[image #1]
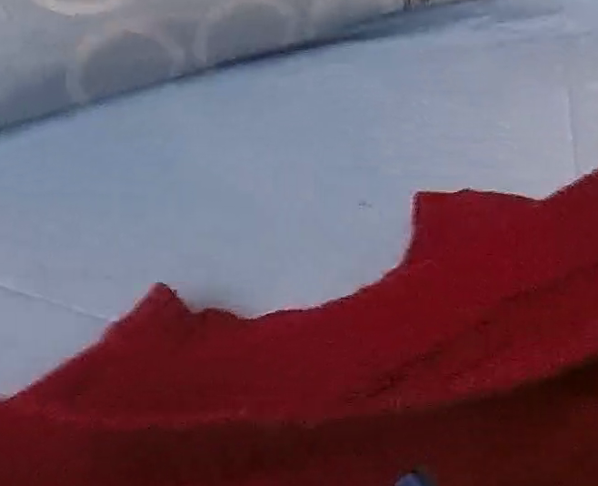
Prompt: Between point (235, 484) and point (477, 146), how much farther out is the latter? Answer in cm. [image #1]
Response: Point (477, 146) is farther from the camera than point (235, 484) by 19.4 centimetres.

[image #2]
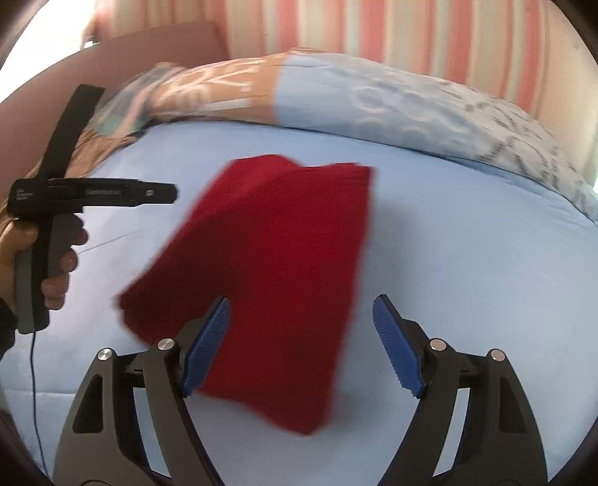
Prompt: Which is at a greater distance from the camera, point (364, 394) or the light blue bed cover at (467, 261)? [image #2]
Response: Of point (364, 394) and the light blue bed cover at (467, 261), the more distant from the viewpoint is the light blue bed cover at (467, 261).

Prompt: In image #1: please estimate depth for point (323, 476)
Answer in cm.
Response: Point (323, 476) is at a depth of 16.9 centimetres.

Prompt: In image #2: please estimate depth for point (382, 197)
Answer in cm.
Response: From where the picture was taken, point (382, 197) is about 33.7 centimetres away.

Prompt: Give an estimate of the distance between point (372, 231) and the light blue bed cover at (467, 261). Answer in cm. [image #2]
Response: The 3D distance between point (372, 231) and the light blue bed cover at (467, 261) comes to 14.1 centimetres.

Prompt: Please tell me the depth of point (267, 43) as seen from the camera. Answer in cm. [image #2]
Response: From the lens, point (267, 43) is about 111.7 centimetres away.

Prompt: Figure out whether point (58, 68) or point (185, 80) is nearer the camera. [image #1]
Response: In the comparison between point (185, 80) and point (58, 68), the closer to the camera is point (58, 68).

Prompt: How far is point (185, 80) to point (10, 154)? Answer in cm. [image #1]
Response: distance from point (185, 80) to point (10, 154) is roughly 14.9 centimetres

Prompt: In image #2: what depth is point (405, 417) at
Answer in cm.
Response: The range from the camera to point (405, 417) is 14.0 centimetres.

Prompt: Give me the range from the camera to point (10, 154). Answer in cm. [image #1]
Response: Point (10, 154) appears at a camera distance of 35.4 centimetres.

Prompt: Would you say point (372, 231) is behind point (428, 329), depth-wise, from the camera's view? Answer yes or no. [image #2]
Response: Yes.

